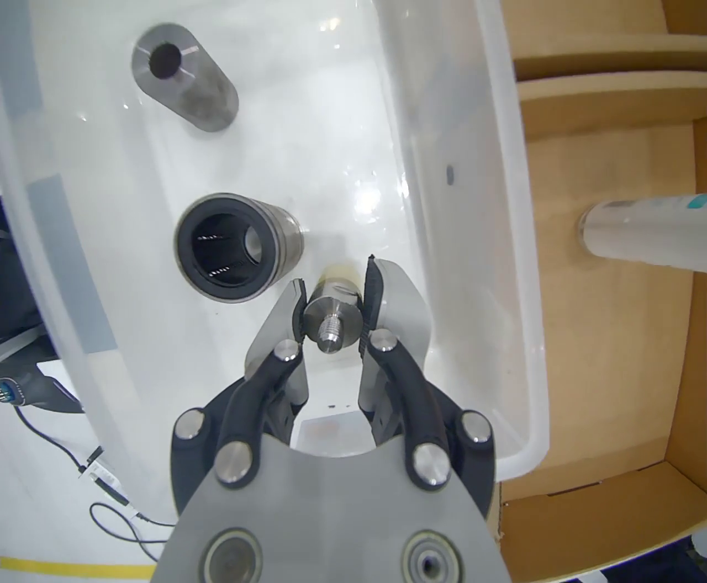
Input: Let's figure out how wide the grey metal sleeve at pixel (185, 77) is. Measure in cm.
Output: Close to 3.5 centimeters.
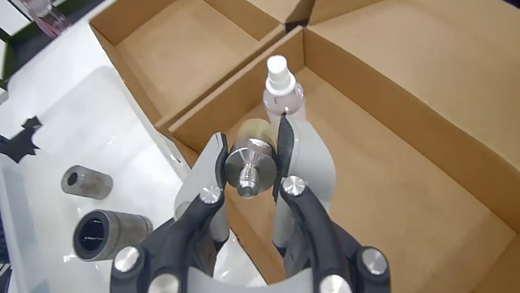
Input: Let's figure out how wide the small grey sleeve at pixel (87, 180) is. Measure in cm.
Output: Close to 3.8 centimeters.
